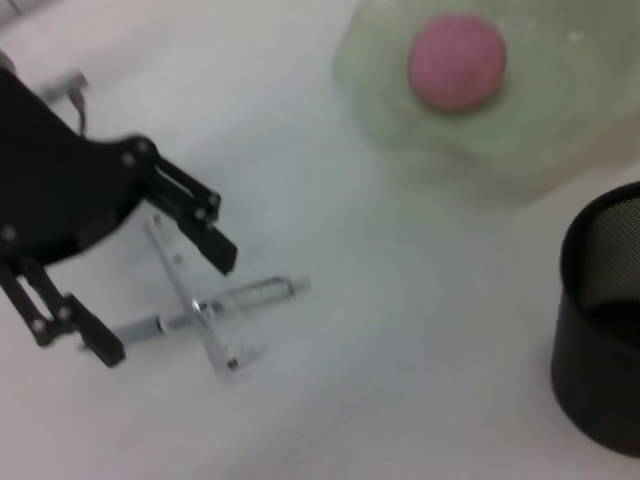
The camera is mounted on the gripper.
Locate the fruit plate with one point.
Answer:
column 560, row 131
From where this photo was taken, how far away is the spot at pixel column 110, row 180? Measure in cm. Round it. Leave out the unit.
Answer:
27
